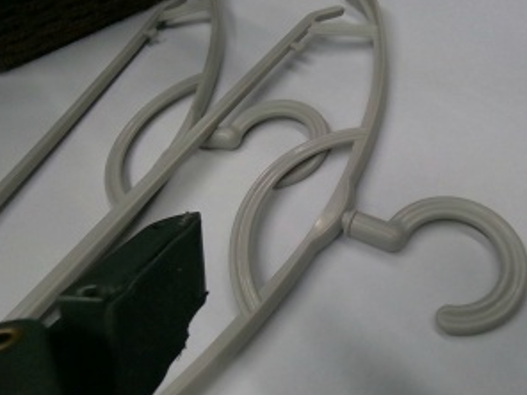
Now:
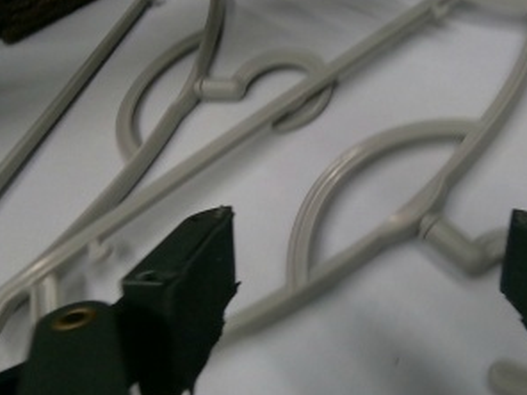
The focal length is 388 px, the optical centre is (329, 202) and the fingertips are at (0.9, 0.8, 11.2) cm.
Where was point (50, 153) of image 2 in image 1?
[34, 195]
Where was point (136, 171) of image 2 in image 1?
[123, 220]
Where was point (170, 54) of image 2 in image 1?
[165, 96]
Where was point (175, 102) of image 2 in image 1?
[169, 148]
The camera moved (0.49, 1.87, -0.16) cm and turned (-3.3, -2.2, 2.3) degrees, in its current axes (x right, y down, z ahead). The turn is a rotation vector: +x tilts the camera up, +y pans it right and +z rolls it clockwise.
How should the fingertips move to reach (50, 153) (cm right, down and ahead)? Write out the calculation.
Match in image 1: (34, 195)
Lens distortion: small
Corrected for the turn = (34, 195) rotated by (3.3, 2.2, -2.3) degrees = (56, 184)
Parallax in y = 184 − 153 = 31 px
Pixels from centre = 184 − 202 = -18 px
Depth = (focal length × move down − pixels from centre × move ahead) / parallax = (388 × 1.87 − (-18) × (-0.16)) / 31 = (725.56 − 2.88) / 31 = 722.68 / 31 = 23.3 cm
Right of the camera ≈ -16.9 cm
Down from the camera ≈ -2.9 cm
From the fingertips = (right, down, depth) − fingertips = (-16.9, -2.9, 23.3) − (0.9, 0.8, 11.2) = (-17.8, -3.7, 12.1) cm
Is that point where the fingertips would close? no
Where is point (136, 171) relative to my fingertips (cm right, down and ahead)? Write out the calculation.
Match in image 1: (123, 220)
Lens distortion: small
Corrected for the turn = (123, 220) rotated by (3.3, 2.2, -2.3) degrees = (142, 205)
Parallax in y = 205 − 171 = 34 px
Pixels from centre = 205 − 202 = 3 px
Depth = (focal length × move down − pixels from centre × move ahead) / parallax = (388 × 1.87 − 3 × (-0.16)) / 34 = (725.56 − (-0.48)) / 34 = 726.04 / 34 = 21.4 cm
Right of the camera = (x − centre x) × depth / focal length = (136 − 329) × 21.4 / 388 = -10.6 cm
Down from the camera = (y − centre y) × depth / focal length = (171 − 202) × 21.4 / 388 = -1.7 cm
From the fingertips = (right, down, depth) − fingertips = (-10.6, -1.7, 21.4) − (0.9, 0.8, 11.2) = (-11.5, -2.5, 10.2) cm
Is that point where the fingertips would close? no
